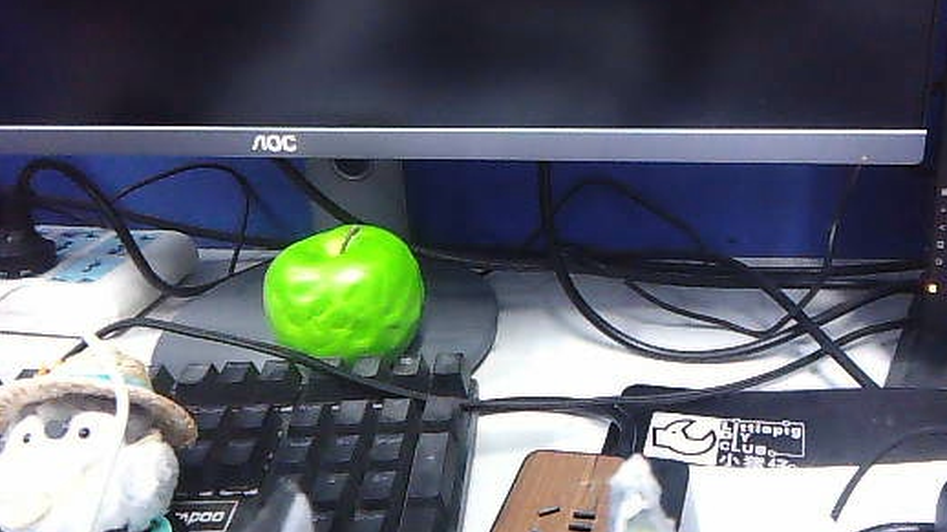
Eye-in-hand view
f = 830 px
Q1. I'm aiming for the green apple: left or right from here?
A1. left

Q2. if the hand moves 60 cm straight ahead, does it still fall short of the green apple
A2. no

